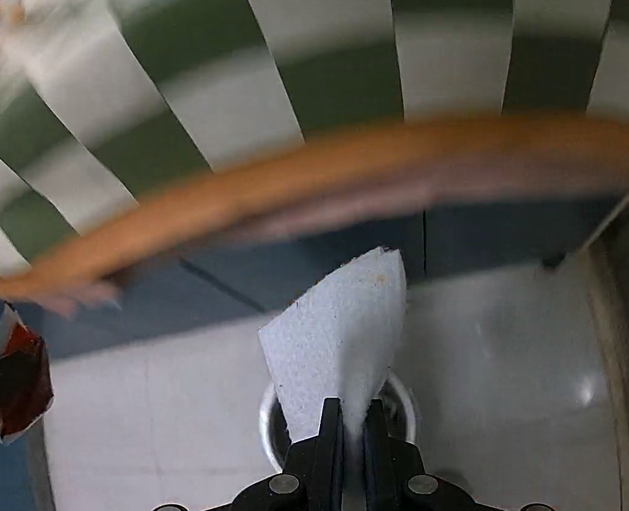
For this image, determine the depth of pixel 501,366.
[A] 1.58 meters
[B] 0.75 meters
Answer: B
Tell me how far it is between pixel 621,394 and pixel 100,336.
[A] 5.98 meters
[B] 2.79 meters
[C] 1.31 meters
Answer: C
In this picture, how far from the camera is pixel 145,174?
[A] 0.16 meters
[B] 0.27 meters
Answer: B
Is pixel 621,394 less than 1.1 meters from the camera?
[A] Yes
[B] No
Answer: A
Tell me the distance from the viewpoint to pixel 330,464.
[A] 0.05 meters
[B] 0.08 meters
[C] 0.03 meters
[D] 0.14 meters
Answer: B
Which one is farther, camera-wise: pixel 107,219 or pixel 100,336?
[A] pixel 100,336
[B] pixel 107,219
Answer: A
Tell me the distance from the camera to pixel 126,131.
[A] 0.23 meters
[B] 0.14 meters
[C] 0.09 meters
Answer: A
What distance is there between pixel 330,464 and pixel 126,131?
[A] 0.11 meters
[B] 0.25 meters
[C] 0.07 meters
[D] 0.16 meters
Answer: B
